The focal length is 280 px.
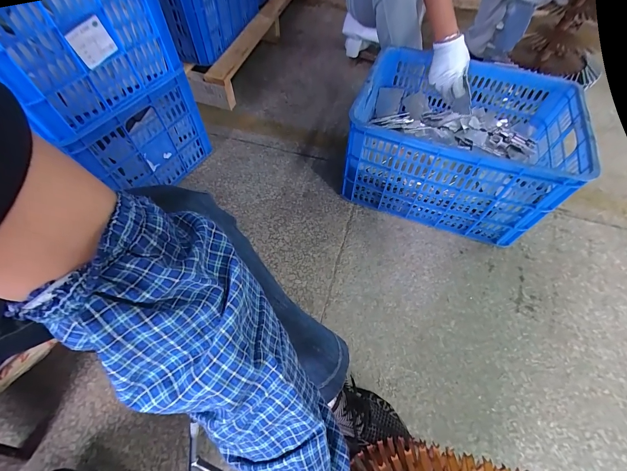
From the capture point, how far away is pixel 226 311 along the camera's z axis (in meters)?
0.182

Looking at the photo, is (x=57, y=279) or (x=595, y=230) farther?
(x=595, y=230)

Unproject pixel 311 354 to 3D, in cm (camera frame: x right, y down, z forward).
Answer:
(-0.3, 17.1, 40.3)

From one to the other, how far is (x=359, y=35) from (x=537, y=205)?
2.828ft

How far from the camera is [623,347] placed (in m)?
0.603

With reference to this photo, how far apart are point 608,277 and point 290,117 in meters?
1.006

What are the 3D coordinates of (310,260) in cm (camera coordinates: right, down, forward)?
(-0.8, 6.4, 70.0)

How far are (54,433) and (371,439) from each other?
56.4 centimetres

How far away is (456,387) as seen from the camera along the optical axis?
55.9 centimetres

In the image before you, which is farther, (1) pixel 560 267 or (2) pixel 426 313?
(1) pixel 560 267

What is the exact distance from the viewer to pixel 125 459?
49.2 centimetres

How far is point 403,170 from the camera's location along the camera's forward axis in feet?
2.094

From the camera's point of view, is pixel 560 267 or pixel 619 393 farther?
pixel 560 267

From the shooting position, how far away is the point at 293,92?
40.82 inches

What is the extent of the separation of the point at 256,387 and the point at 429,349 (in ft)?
1.662

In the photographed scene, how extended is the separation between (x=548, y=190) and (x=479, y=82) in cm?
36.0

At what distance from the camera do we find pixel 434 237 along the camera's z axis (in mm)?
737

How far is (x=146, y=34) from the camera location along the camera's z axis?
56.8 centimetres

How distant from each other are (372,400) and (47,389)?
0.644 m

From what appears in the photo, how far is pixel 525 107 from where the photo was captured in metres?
0.745

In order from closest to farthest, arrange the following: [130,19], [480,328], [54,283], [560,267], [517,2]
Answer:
[54,283], [130,19], [480,328], [560,267], [517,2]

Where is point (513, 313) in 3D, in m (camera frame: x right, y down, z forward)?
(0.453, 0.177, 0.635)

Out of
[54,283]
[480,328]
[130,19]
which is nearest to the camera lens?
[54,283]
